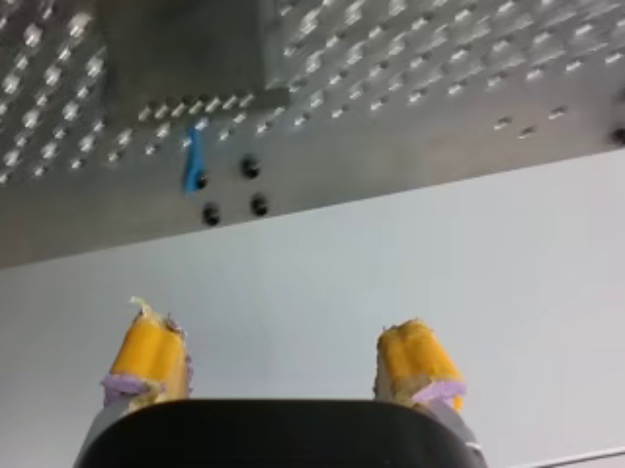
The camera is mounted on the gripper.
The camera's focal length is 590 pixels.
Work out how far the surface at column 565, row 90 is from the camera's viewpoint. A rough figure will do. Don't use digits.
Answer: Thirty-one centimetres.
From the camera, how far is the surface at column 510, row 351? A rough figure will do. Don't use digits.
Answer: Seventy-six centimetres.
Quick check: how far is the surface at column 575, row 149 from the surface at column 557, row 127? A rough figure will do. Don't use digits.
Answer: Two centimetres.
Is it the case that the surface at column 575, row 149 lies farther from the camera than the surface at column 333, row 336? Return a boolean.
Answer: False
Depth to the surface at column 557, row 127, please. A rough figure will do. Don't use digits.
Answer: Thirty-three centimetres.
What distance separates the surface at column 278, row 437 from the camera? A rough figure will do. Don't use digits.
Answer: Eight centimetres.
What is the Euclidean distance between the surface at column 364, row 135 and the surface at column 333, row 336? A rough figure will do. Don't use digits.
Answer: Forty-nine centimetres.
